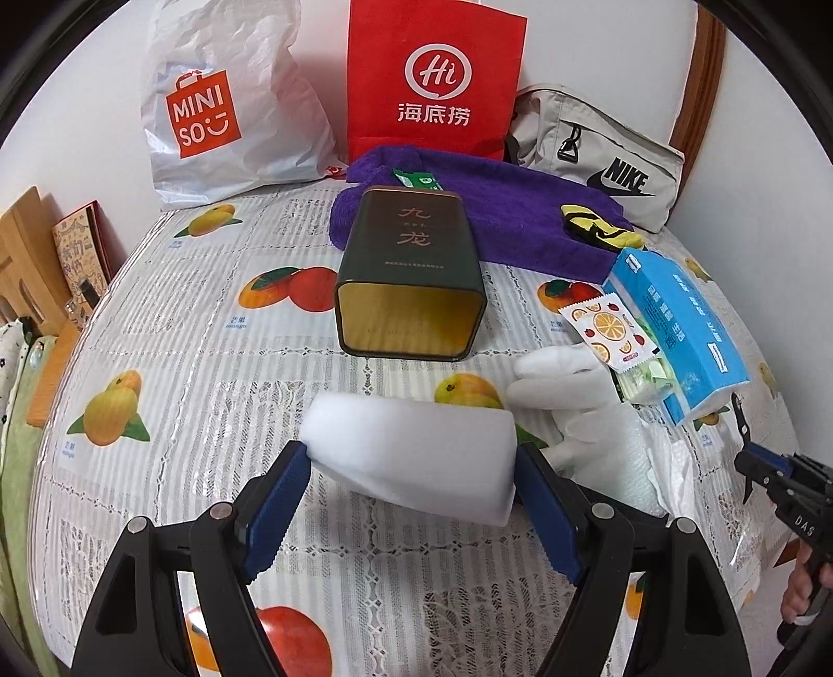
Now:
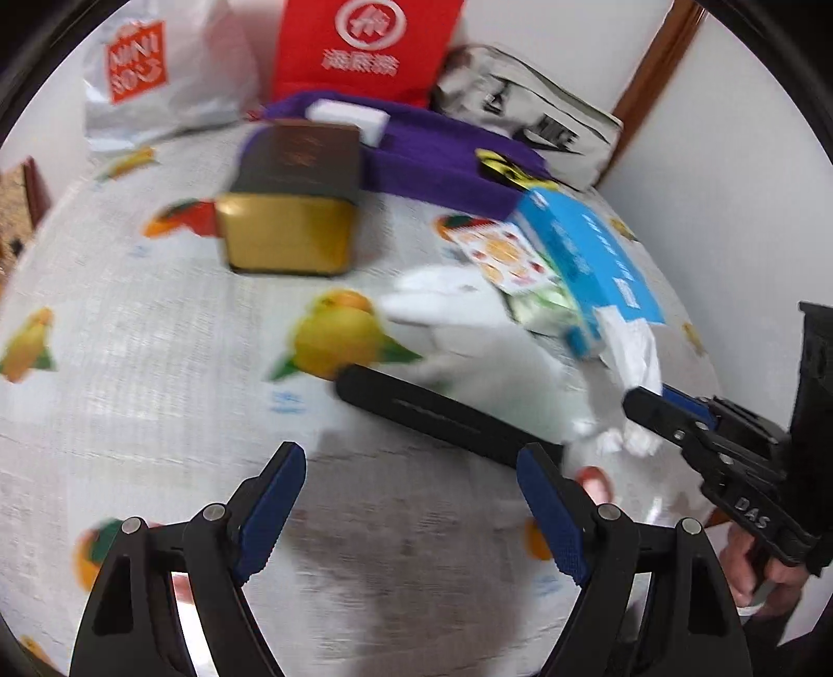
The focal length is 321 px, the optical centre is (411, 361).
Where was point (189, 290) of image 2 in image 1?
[300, 370]
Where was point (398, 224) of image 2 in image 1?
[504, 296]
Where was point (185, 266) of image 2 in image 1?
[291, 343]
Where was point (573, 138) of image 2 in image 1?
[645, 180]
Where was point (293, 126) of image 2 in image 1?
[392, 194]
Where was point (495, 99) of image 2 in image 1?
[568, 146]
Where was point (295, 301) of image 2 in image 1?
[417, 385]
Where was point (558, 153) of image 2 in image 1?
[632, 197]
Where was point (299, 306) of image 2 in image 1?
[421, 392]
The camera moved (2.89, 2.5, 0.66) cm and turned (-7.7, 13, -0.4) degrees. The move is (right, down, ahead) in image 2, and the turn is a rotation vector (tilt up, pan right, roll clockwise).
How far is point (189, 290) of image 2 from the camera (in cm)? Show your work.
Match in image 1: (300, 370)
Lens distortion: too large to triangulate
Depth by eye ~ 16.0 cm
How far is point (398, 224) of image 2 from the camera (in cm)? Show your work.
Match in image 1: (504, 296)
Lens distortion: too large to triangulate
Depth by eye ~ 24.3 cm
